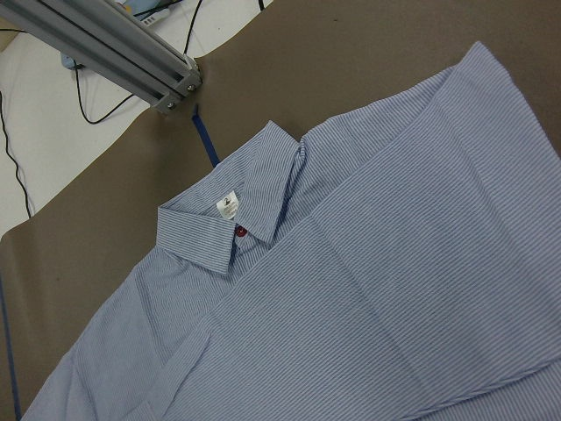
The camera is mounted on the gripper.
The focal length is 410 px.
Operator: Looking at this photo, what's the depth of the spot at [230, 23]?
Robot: Its depth is about 62.6 centimetres.
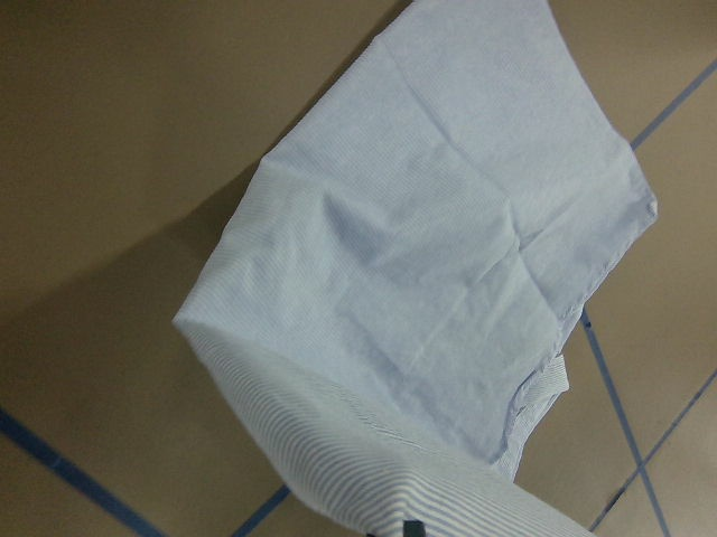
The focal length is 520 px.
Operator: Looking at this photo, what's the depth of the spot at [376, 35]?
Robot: Its depth is about 34.4 centimetres.
